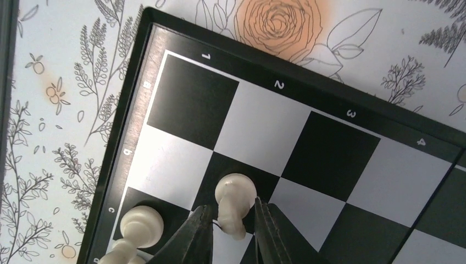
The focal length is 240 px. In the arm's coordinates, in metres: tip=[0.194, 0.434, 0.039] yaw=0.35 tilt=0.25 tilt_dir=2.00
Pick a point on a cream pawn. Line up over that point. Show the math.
Cream pawn: at (235, 192)
Where the gripper would land: (238, 218)
Error right in the image ≈ -0.001 m
Error up in the image ≈ 0.009 m
Image right, in the arm's axes = (cos(yaw), sin(yaw)) = (cos(0.35), sin(0.35)) = (0.939, 0.343)
Image up, in the arm's axes = (-sin(yaw), cos(yaw)) = (-0.343, 0.939)
Move = error right × image right + error up × image up = -0.001 × (0.939, 0.343) + 0.009 × (-0.343, 0.939) = (-0.004, 0.008) m
New position = tip + move = (0.194, 0.434) + (-0.004, 0.008) = (0.190, 0.442) m
Distance to move = √((-0.004)² + 0.008²) = 0.009 m
Lined up already (within 0.02 m)? 0.009 < 0.02, so yes
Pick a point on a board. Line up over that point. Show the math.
Board: at (127, 110)
Where the gripper would land: (238, 218)
Error right in the image ≈ -0.048 m
Error up in the image ≈ 0.043 m
Image right, in the arm's axes = (cos(yaw), sin(yaw)) = (cos(0.35), sin(0.35)) = (0.939, 0.343)
Image up, in the arm's axes = (-sin(yaw), cos(yaw)) = (-0.343, 0.939)
Move = error right × image right + error up × image up = -0.048 × (0.939, 0.343) + 0.043 × (-0.343, 0.939) = (-0.060, 0.024) m
New position = tip + move = (0.194, 0.434) + (-0.060, 0.024) = (0.134, 0.458) m
Distance to move = √((-0.060)² + 0.024²) = 0.065 m
Lined up already (within 0.02 m)? 0.065 ≥ 0.02, so no
